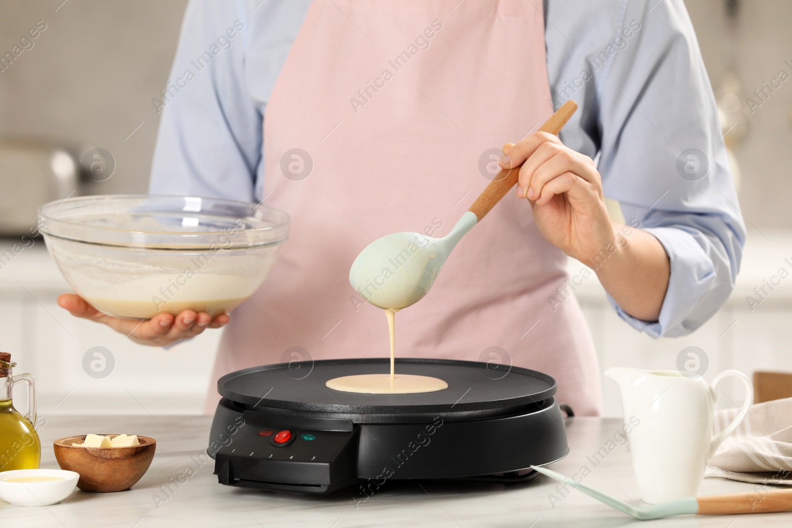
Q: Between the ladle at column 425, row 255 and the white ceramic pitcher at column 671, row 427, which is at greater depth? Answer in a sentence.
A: The ladle, it's more distant.
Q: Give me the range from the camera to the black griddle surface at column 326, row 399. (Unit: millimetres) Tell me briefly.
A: Close to 1050 mm.
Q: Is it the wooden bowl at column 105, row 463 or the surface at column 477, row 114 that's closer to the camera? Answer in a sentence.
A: The nearer one is the wooden bowl at column 105, row 463.
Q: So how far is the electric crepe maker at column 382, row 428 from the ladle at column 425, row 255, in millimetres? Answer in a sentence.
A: It's about 232 mm.
